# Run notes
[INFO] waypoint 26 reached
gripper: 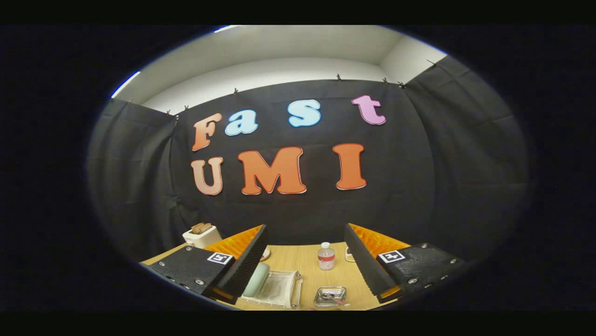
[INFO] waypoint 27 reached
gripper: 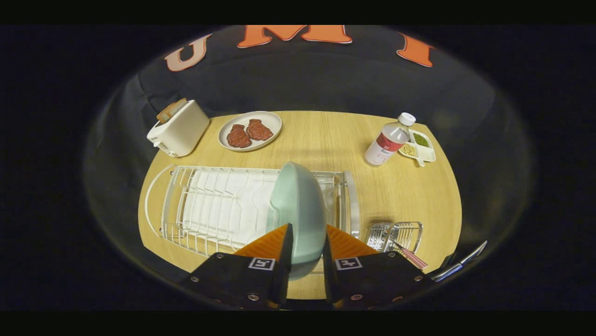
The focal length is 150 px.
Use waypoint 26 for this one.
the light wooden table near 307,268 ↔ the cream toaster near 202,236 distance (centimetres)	51.1
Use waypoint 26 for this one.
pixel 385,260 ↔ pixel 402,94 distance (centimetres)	117.9
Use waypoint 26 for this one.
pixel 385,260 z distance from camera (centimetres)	6.6
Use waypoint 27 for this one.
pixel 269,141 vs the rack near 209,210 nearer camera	rack near 209,210
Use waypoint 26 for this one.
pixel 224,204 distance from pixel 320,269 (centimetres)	69.2
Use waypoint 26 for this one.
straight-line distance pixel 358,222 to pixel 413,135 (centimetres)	69.3
